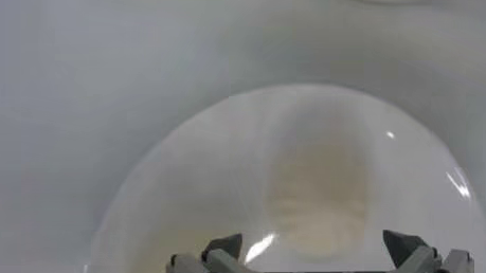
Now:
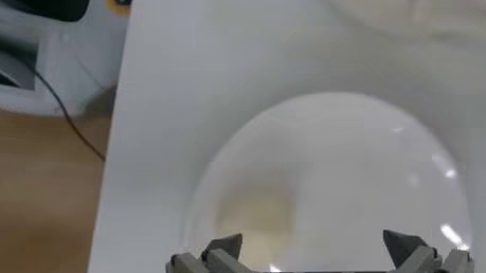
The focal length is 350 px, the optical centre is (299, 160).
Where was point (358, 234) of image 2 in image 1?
out of view
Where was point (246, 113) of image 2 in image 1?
[165, 127]
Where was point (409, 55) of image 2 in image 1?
[389, 30]
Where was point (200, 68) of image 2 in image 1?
[90, 66]
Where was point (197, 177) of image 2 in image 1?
[98, 226]
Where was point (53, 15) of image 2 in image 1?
out of view
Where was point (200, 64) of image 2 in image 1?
[89, 59]
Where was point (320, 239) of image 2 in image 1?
out of view
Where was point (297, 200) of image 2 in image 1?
[251, 244]
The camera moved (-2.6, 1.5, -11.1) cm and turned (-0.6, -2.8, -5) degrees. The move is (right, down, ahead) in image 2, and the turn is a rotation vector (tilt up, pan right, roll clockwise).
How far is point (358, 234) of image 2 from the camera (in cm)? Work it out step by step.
Same point in image 1: out of view, so can't triangulate
Depth by eye ≈ 38.9 cm
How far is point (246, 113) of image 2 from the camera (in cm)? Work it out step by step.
Same point in image 1: (165, 127)
Lens distortion: small
Corrected for the turn = (165, 127) rotated by (0.6, 2.8, 5) degrees = (188, 113)
Shift in x = 188 − 246 = -58 px
Pixels from centre = 188 − 299 = -111 px
Depth = (focal length × move right − pixels from centre × move ahead) / shift = (350 × (-2.6) − (-111) × (-11.1)) / (-58) = (-910 − 1232.1) / (-58) = -2142.1 / (-58) = 36.9 cm
